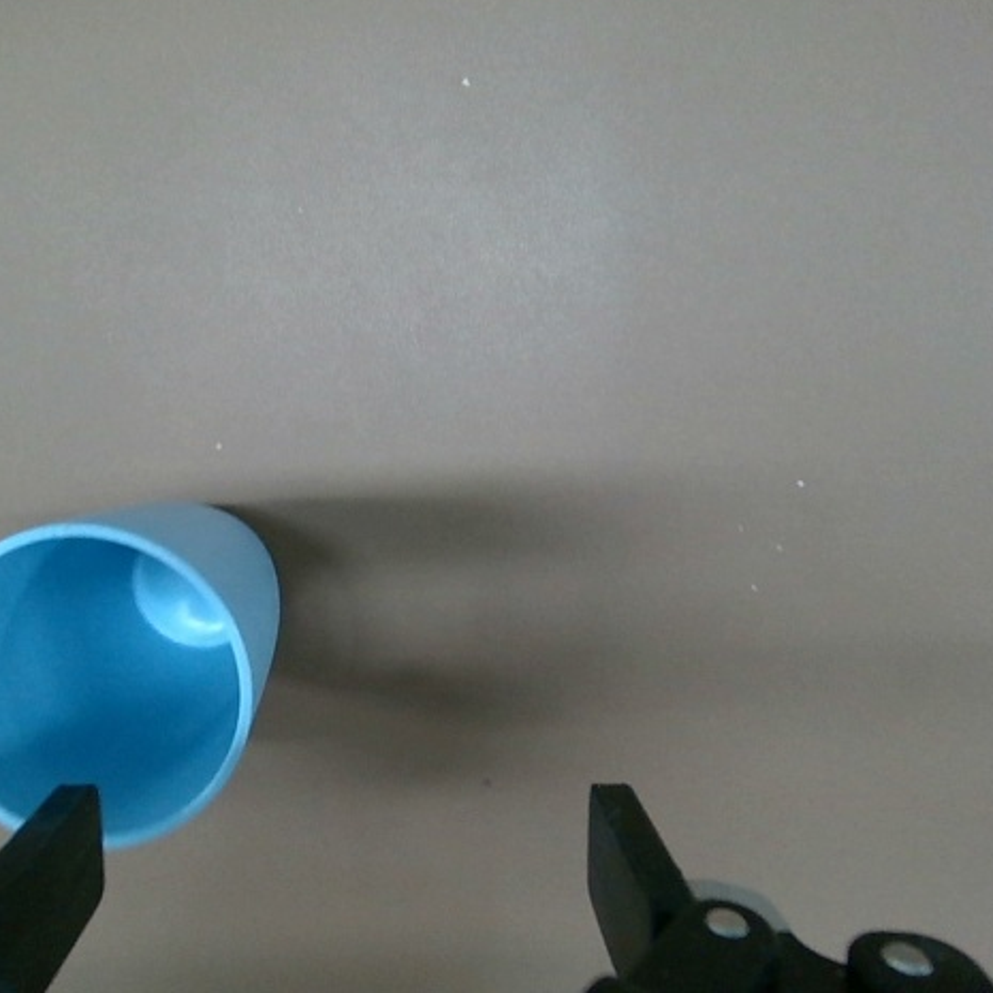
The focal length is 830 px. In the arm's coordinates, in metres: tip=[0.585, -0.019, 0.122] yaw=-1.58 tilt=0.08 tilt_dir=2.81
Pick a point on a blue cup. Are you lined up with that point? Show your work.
Blue cup: at (97, 652)
Where the gripper would land: (379, 608)
Offset right in the image ≈ -0.092 m
Offset up in the image ≈ -0.007 m
Image right, in the arm's axes = (cos(yaw), sin(yaw)) = (cos(-1.58), sin(-1.58)) = (-0.009, -1.000)
Image up, in the arm's axes = (-sin(yaw), cos(yaw)) = (1.000, -0.009)
Move = offset right × image right + offset up × image up = -0.092 × (-0.009, -1.000) + (-0.007) × (1.000, -0.009) = (-0.006, 0.092) m
New position = tip + move = (0.585, -0.019) + (-0.006, 0.092) = (0.579, 0.073) m
Distance to move = √((-0.006)² + 0.092²) = 0.092 m
Lined up (within 0.02 m)? 0.092 ≥ 0.02, so no
